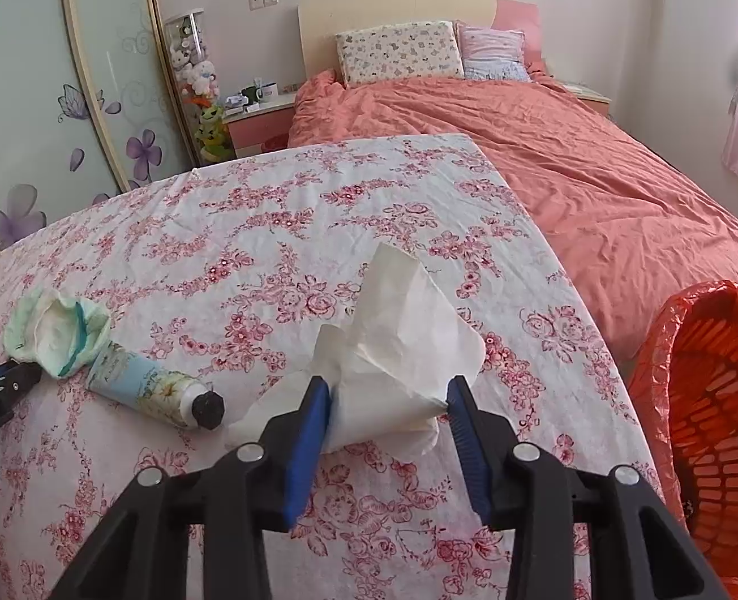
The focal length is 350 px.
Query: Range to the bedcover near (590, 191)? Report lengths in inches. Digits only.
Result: 29.4
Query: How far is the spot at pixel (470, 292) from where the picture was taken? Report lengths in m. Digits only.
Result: 0.189
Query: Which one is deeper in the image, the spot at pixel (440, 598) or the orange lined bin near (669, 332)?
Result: orange lined bin near (669, 332)
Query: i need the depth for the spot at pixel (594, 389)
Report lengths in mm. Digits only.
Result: 138
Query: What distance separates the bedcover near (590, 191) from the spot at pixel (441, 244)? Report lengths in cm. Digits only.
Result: 78.9
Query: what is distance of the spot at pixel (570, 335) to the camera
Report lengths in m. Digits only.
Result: 0.161
